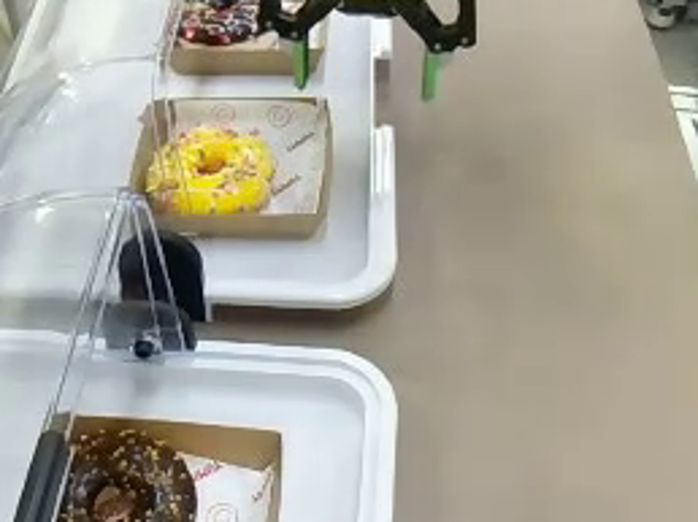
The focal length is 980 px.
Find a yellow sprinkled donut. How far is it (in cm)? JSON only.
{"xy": [215, 171], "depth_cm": 70.8}
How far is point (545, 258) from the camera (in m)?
0.668
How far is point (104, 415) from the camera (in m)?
0.570
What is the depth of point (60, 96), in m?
0.796
